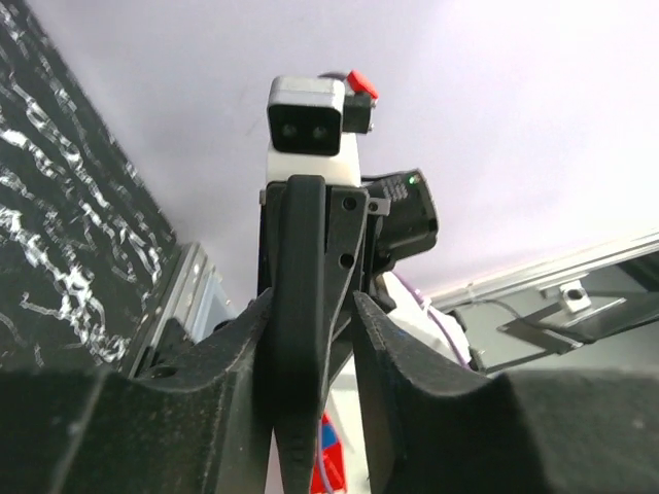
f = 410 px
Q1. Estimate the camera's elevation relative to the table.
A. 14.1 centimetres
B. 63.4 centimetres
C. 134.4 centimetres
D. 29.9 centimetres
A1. D

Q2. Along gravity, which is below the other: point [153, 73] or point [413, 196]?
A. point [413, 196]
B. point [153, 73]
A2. B

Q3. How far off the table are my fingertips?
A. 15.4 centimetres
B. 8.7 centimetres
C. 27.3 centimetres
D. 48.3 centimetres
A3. C

